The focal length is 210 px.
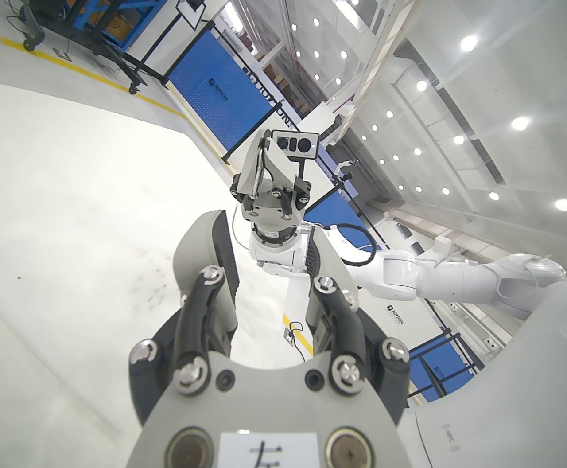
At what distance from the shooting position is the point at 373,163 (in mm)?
6417

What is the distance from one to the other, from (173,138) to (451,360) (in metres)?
4.379

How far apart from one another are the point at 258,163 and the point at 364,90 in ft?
18.554

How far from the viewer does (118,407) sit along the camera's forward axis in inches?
6.80

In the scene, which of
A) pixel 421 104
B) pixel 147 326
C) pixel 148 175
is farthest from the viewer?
pixel 421 104

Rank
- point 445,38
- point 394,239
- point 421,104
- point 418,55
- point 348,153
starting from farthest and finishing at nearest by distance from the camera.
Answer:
point 348,153, point 394,239, point 421,104, point 418,55, point 445,38

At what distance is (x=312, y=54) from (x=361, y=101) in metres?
1.902

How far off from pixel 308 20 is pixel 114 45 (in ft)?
14.854

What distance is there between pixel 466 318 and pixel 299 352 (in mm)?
4093

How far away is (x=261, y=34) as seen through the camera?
5.427 metres

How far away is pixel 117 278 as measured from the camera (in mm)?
237

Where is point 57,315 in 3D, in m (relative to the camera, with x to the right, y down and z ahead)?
(-0.191, 0.071, 0.172)

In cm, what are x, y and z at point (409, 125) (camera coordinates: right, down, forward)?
(301.4, -244.2, 459.3)

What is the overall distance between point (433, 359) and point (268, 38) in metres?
8.017

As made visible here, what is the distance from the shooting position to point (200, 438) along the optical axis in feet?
0.163

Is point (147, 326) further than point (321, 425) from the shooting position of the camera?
Yes

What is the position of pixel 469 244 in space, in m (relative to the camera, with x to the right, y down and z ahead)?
(4.673, 0.257, 4.849)

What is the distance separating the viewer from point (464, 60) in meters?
2.700

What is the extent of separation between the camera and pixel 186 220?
409 millimetres

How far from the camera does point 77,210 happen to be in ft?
0.788

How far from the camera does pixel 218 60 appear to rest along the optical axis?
2680 millimetres

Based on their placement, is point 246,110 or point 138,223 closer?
point 138,223

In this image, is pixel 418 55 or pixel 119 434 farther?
pixel 418 55
